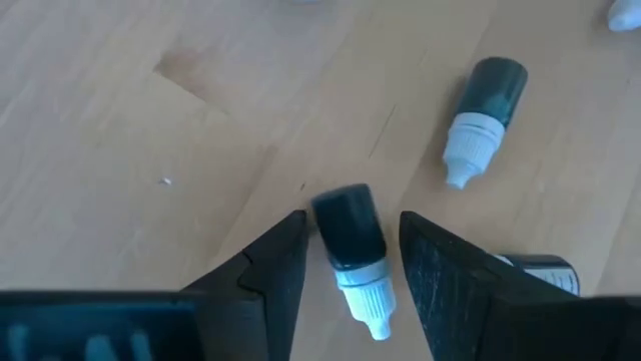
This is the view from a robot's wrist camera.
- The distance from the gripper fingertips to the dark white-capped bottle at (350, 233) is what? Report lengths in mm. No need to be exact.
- Around 18mm
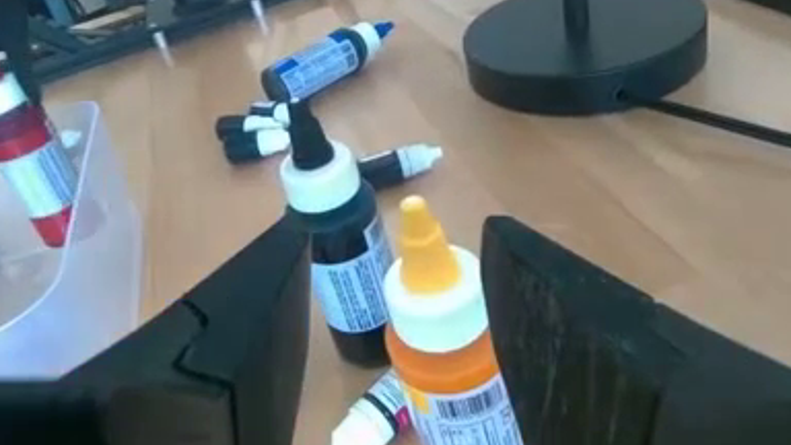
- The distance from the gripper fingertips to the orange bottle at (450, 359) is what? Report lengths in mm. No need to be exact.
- Around 75mm
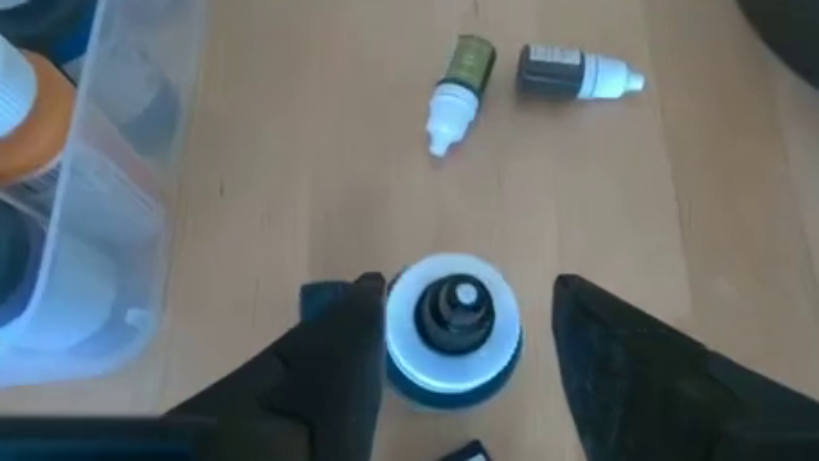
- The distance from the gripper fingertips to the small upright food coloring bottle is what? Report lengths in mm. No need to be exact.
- Around 4mm
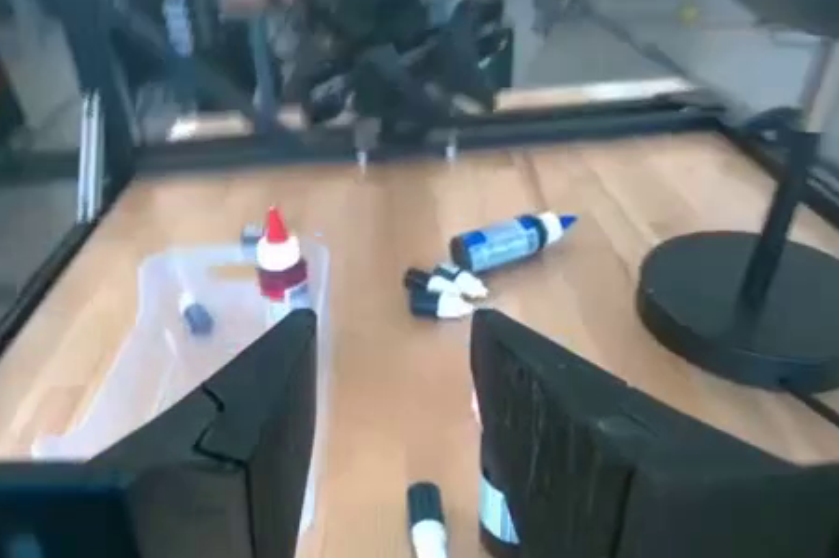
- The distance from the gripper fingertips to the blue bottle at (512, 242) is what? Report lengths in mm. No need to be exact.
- Around 423mm
